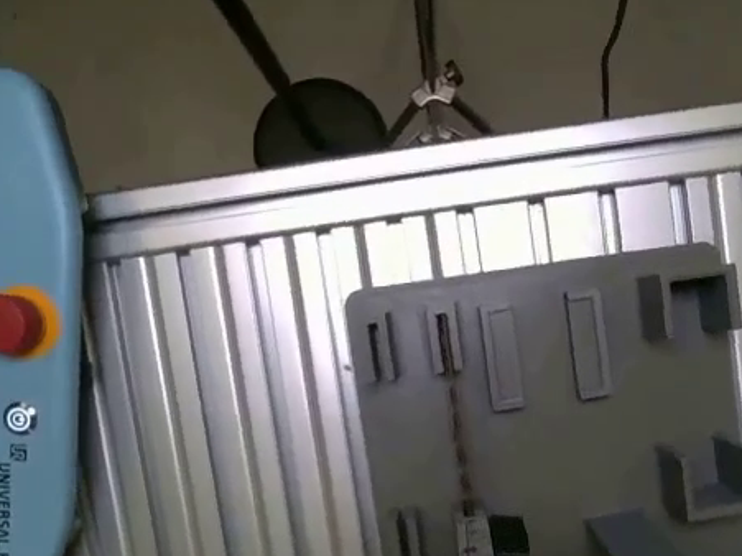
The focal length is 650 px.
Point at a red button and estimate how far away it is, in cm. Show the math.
Location: (4, 324)
Endpoints: (0, 352), (11, 295)
Size in the image = √((11 - 0)² + (352 - 295)²) = 58 px
Physical size ≈ 2.7 cm
Depth = focal length · physical size / size in the image = 650 · 2.7 / 58 = 30.3 cm
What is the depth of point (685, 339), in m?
0.357
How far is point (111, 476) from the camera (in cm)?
37.0
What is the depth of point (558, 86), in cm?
109.9
